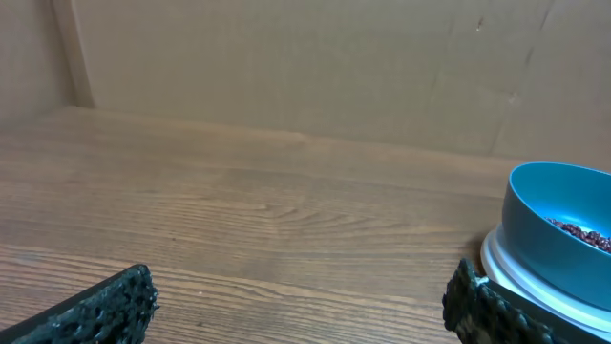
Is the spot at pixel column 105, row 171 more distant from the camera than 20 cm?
Yes

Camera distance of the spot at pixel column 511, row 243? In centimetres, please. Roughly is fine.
30 cm

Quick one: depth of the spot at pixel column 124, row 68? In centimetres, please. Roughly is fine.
60 cm

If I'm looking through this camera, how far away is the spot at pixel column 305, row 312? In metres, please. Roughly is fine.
0.28 m

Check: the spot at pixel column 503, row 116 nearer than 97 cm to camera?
Yes

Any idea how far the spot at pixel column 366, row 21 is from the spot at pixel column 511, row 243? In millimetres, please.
408 mm

